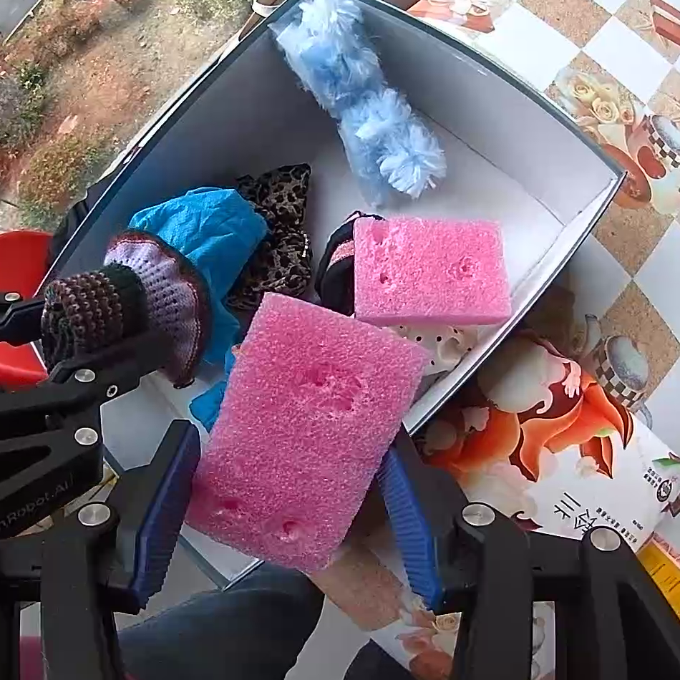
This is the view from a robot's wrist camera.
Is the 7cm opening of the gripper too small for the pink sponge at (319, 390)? No.
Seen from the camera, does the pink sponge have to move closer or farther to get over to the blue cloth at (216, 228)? Farther.
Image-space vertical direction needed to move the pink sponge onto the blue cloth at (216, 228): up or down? Up.
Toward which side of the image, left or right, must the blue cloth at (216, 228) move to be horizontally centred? Right.
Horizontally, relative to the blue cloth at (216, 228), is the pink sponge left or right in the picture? Right.
